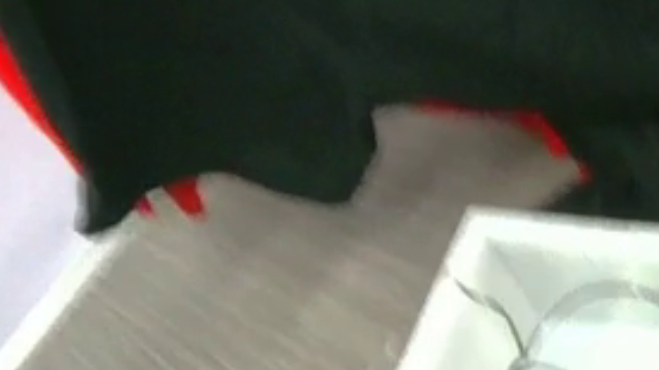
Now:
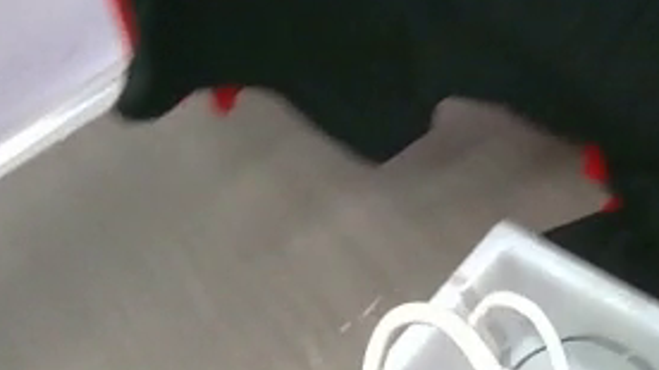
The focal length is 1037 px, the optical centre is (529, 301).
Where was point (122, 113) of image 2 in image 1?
[89, 233]
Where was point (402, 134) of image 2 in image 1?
[354, 166]
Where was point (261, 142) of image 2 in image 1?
[245, 236]
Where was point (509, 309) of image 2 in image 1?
[508, 291]
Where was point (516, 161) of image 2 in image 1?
[483, 167]
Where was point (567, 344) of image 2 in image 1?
[570, 303]
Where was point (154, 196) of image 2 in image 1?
[167, 324]
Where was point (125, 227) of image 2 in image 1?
[150, 361]
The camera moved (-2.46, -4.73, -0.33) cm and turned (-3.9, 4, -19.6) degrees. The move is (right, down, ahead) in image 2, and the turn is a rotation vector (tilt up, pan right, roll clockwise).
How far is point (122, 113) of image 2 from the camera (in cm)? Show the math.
In image 1: (89, 233)
Lens distortion: small
With the camera's turn undone = (89, 233) rotated by (3.9, -4, 19.6) degrees = (60, -3)
Disparity in y = -3 − 113 = -116 px
Pixels from centre = -3 − 301 = -304 px
Depth = (focal length × move down − pixels from centre × move ahead) ÷ disparity = (1037 × (-4.73) − (-304) × (-0.33)) ÷ (-116) = (-4905.01 − 100.32) ÷ (-116) = -5005.33 ÷ (-116) = 43.1 cm
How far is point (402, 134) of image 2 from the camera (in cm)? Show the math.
In image 1: (354, 166)
Lens distortion: small
With the camera's turn undone = (354, 166) rotated by (3.9, -4, 19.6) degrees = (347, 28)
Disparity in y = 28 − 134 = -106 px
Pixels from centre = 28 − 301 = -273 px
Depth = (focal length × move down − pixels from centre × move ahead) ÷ disparity = (1037 × (-4.73) − (-273) × (-0.33)) ÷ (-106) = (-4905.01 − 90.09) ÷ (-106) = -4995.1 ÷ (-106) = 47.1 cm
